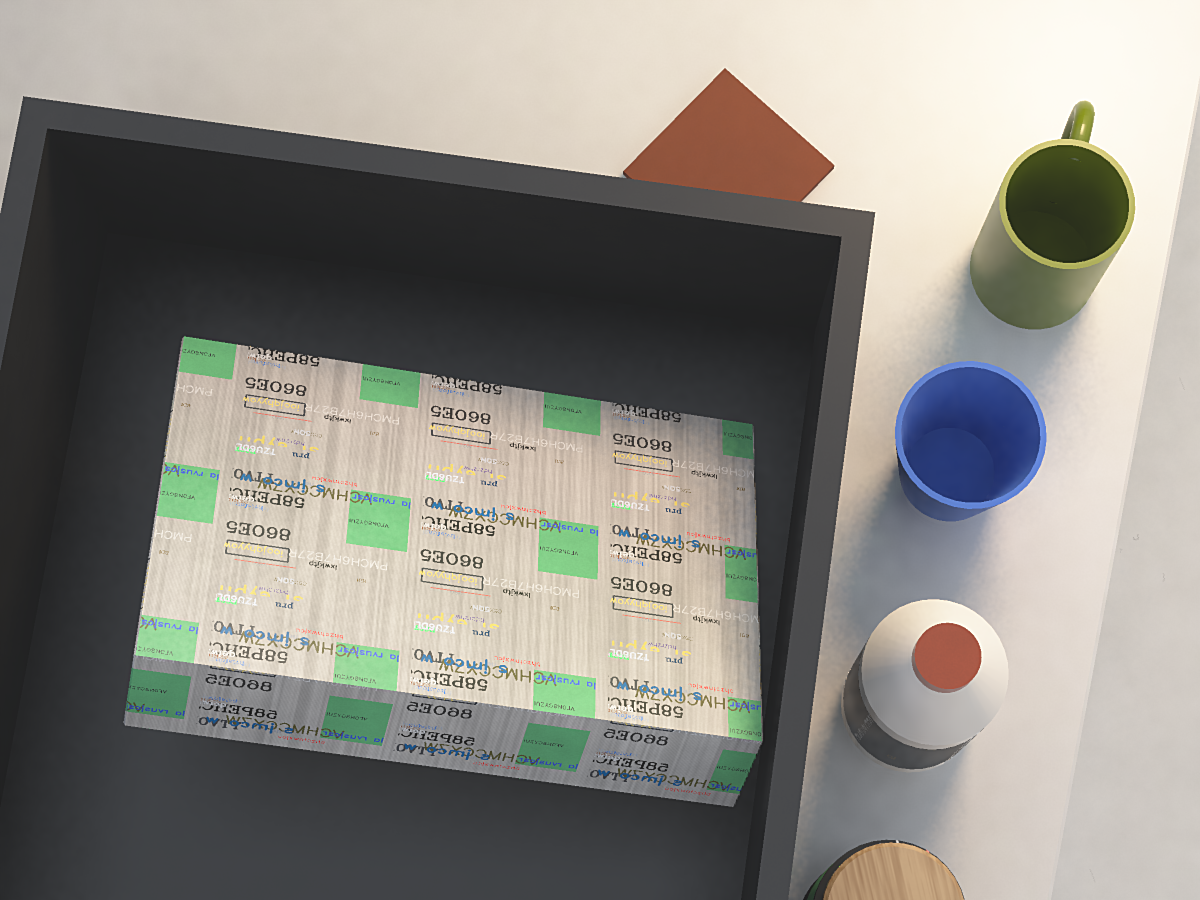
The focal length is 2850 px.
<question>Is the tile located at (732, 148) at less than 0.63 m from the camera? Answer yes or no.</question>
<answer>no</answer>
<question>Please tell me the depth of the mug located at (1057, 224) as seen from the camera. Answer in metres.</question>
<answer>~1.49 m</answer>
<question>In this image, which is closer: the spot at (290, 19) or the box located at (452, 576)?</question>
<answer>the box located at (452, 576)</answer>
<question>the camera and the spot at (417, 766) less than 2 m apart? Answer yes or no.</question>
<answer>yes</answer>
